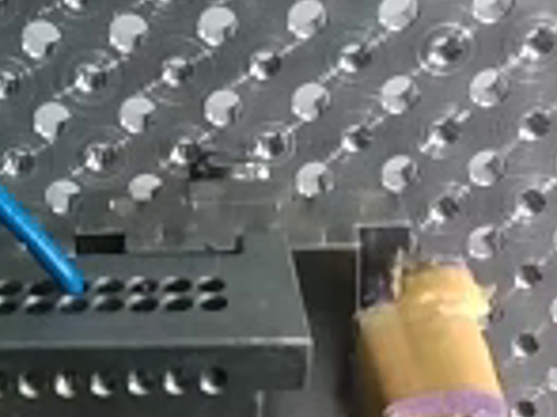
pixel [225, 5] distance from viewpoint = 28.7 cm.
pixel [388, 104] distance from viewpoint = 30.5 cm.
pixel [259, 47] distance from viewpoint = 29.3 cm.
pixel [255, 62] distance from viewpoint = 29.8 cm.
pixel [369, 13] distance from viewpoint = 29.1 cm.
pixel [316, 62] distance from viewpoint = 29.6 cm.
